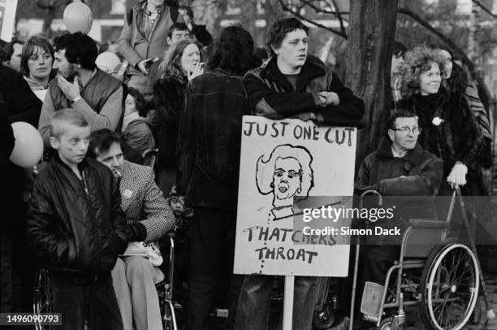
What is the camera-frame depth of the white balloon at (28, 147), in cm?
1320.3
